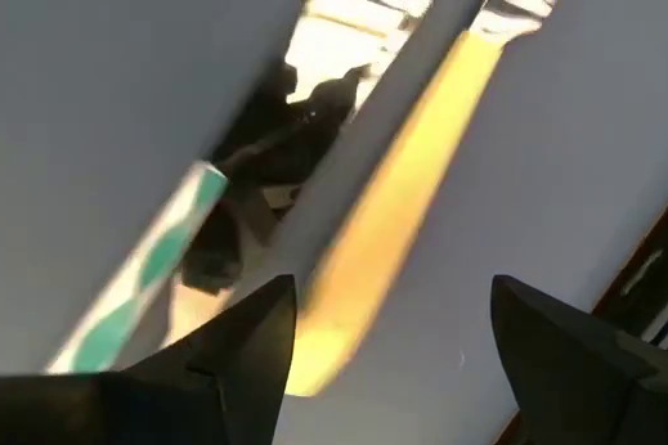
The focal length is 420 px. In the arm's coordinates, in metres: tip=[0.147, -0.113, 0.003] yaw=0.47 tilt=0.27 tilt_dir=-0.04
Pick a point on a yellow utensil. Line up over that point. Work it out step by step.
Yellow utensil: at (388, 205)
Spot straight below the gripper: (377, 269)
Gap right in the image ≈ 0.003 m
Gap up in the image ≈ 0.020 m
Image right, in the arm's axes = (cos(yaw), sin(yaw)) = (cos(0.47), sin(0.47)) = (0.892, 0.453)
Image up, in the arm's axes = (-sin(yaw), cos(yaw)) = (-0.453, 0.892)
Move = gap right · image right + gap up · image up = 0.003 · (0.892, 0.453) + 0.020 · (-0.453, 0.892) = (-0.006, 0.019) m
Target = tip + move = (0.147, -0.113) + (-0.006, 0.019) = (0.141, -0.094) m
Distance to move = √((-0.006)² + 0.019²) = 0.01992 m
Lined up before the move (within 0.02 m)? 0.01992 < 0.02, so yes
